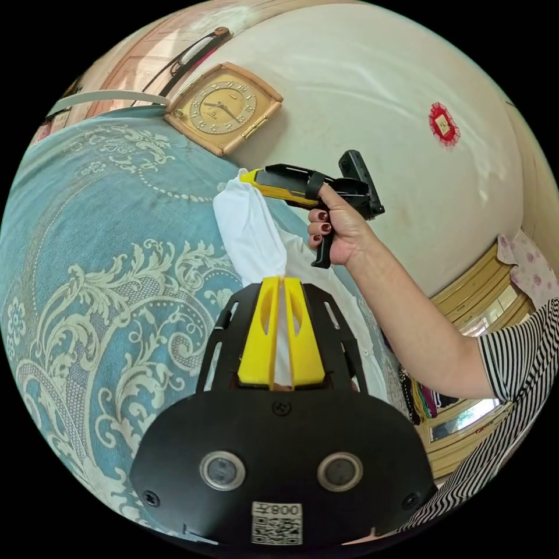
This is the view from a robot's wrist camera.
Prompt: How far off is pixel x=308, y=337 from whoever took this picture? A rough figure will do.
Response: 8 cm

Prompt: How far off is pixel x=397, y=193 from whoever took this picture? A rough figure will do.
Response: 83 cm

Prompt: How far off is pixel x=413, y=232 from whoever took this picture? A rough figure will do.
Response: 103 cm

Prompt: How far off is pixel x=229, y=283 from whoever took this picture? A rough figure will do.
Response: 29 cm

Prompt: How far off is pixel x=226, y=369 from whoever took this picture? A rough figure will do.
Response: 6 cm

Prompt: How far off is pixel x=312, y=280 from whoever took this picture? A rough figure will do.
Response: 57 cm

